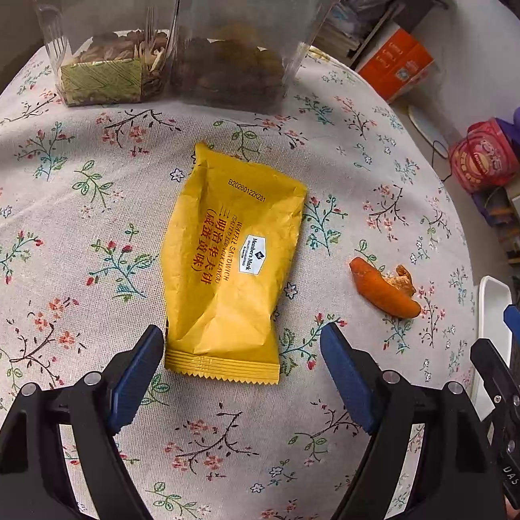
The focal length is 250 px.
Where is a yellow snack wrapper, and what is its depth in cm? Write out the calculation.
Pixel: (230, 263)
Edges: (160, 253), (289, 273)
Size in the image = √((289 - 160)² + (273 - 253)²) = 131 px
Actual size ≈ 6.8 cm
Depth = focal length · actual size / size in the image = 250 · 6.8 / 131 = 13.0 cm
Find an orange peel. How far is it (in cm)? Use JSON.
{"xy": [385, 288], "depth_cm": 14.1}
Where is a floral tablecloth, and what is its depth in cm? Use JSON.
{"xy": [46, 239], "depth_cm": 11.4}
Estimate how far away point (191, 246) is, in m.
0.12
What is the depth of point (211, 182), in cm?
12.5
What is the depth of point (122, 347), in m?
0.12
